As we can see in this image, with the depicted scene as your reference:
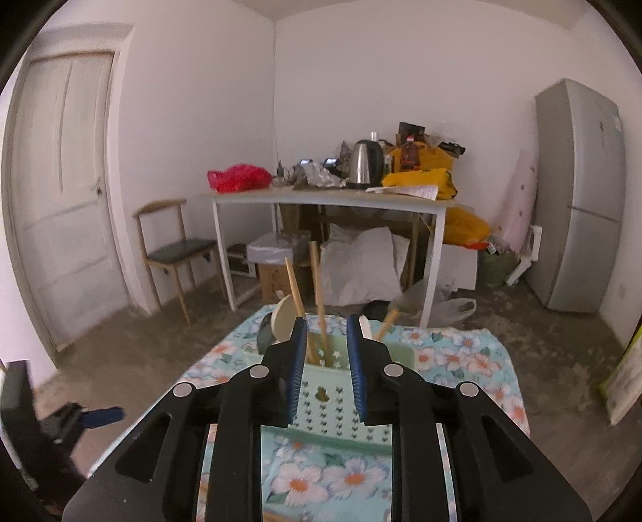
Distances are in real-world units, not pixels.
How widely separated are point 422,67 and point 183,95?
188.3 cm

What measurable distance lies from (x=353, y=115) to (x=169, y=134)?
1.486 meters

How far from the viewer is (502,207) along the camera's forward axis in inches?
63.32

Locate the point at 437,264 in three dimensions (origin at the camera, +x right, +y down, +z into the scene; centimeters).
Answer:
(38.6, 0.3, 80.8)

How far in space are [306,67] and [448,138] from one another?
4.979 ft

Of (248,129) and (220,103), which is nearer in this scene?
(220,103)

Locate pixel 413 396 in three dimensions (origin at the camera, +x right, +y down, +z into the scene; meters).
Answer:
(0.025, 0.039, 0.061)

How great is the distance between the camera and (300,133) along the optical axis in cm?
211.5

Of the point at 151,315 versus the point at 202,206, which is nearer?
the point at 151,315

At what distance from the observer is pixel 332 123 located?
195.7 centimetres

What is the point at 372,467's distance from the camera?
8.20 inches

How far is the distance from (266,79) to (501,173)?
2.355 meters

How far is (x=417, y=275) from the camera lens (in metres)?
1.529

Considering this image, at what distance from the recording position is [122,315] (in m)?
1.272

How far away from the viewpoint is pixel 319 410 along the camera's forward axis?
23.4cm

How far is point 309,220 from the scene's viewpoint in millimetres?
1918

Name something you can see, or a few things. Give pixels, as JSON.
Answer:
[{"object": "chopstick", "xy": [319, 297]}]

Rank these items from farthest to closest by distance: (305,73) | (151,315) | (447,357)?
(305,73), (151,315), (447,357)
